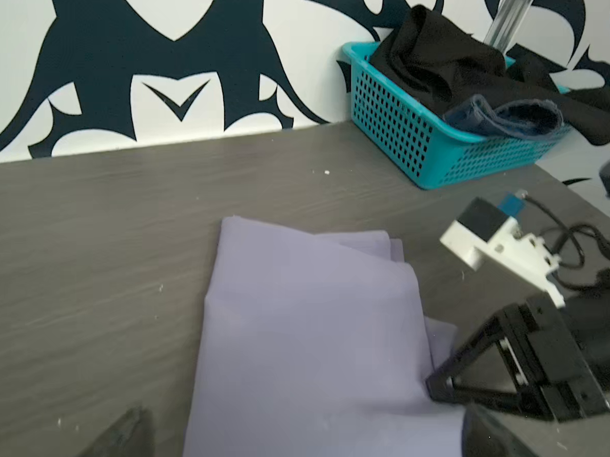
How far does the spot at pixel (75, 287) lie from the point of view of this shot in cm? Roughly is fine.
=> 29
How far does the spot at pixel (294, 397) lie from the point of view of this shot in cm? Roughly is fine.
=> 26
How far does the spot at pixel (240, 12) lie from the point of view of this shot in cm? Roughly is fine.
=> 45
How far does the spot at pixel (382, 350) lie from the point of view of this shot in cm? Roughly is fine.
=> 30
